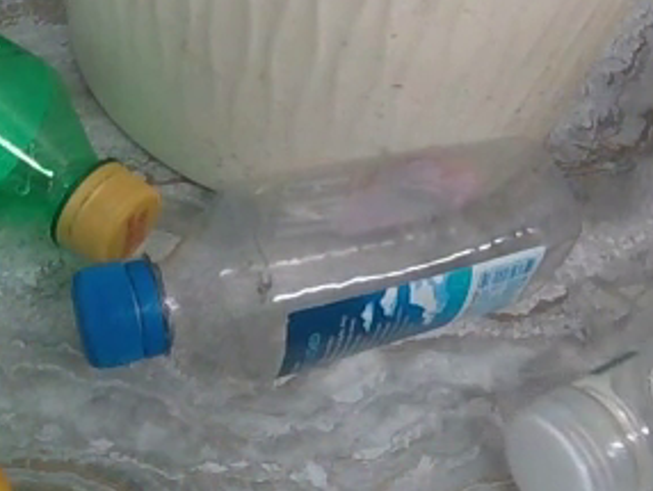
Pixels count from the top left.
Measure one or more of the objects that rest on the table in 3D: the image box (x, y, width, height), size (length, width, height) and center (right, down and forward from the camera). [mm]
clear plastic bottle: [73, 139, 507, 240], [158, 55, 53], [3, 12, 299] mm

